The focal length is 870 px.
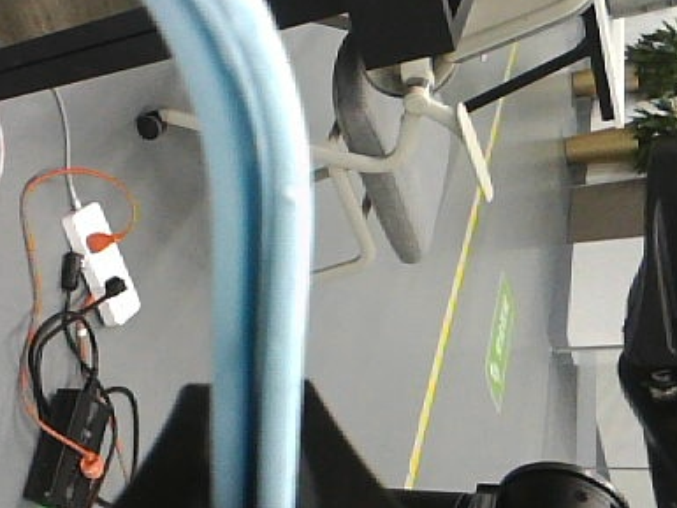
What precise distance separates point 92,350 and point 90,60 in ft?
1.864

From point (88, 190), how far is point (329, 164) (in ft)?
1.575

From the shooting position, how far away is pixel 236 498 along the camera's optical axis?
0.298ft

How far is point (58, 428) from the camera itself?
138.0 centimetres

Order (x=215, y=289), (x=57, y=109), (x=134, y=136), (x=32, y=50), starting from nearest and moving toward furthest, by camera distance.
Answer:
(x=215, y=289)
(x=32, y=50)
(x=57, y=109)
(x=134, y=136)

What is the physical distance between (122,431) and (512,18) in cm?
101.2

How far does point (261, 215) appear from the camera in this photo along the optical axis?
0.282 feet

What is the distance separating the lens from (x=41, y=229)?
4.665 ft

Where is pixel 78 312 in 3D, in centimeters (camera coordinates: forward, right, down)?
(147.5, -45.2, 10.2)

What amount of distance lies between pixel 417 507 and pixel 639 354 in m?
0.172

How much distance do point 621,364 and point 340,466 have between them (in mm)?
258

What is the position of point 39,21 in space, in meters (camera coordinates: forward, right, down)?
(1.170, -0.417, -0.325)

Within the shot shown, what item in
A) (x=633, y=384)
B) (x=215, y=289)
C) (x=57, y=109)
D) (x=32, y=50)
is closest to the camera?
(x=215, y=289)

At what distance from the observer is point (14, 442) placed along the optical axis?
1328mm

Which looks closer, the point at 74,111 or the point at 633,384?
the point at 633,384

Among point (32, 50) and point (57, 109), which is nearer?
point (32, 50)

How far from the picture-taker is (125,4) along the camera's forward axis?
1106mm

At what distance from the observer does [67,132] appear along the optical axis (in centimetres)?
151.2

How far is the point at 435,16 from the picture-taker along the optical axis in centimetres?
94.0

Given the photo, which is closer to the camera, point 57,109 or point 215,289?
point 215,289

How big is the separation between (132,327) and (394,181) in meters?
0.601

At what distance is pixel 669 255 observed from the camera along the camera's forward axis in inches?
12.19

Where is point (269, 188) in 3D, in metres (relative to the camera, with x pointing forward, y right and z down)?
(0.085, -0.007, -0.006)
